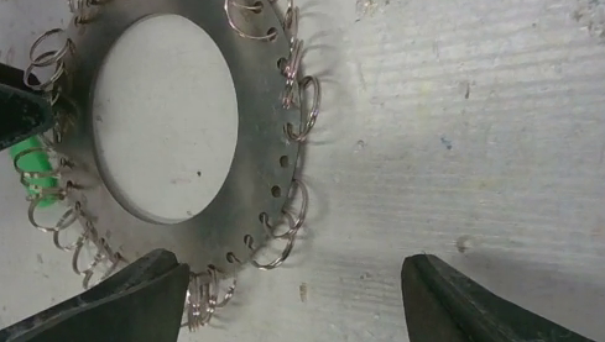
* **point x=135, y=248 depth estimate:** 24.0 centimetres.
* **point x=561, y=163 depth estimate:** 14.7 centimetres.
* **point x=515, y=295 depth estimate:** 15.5 centimetres.
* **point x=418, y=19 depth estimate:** 16.6 centimetres.
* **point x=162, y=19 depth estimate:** 22.1 centimetres.
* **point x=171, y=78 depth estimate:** 22.1 centimetres.
